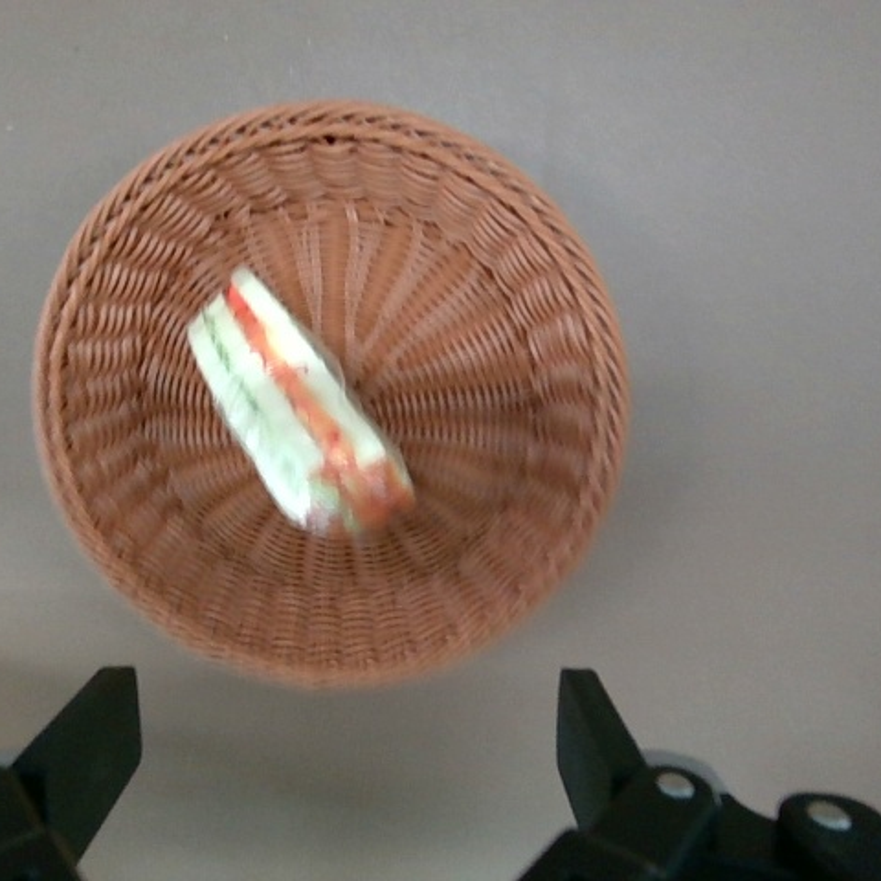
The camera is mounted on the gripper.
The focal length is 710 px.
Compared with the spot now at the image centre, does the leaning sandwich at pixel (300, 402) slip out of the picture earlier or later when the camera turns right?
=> Earlier.
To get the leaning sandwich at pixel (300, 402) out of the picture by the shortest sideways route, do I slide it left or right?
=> Left.
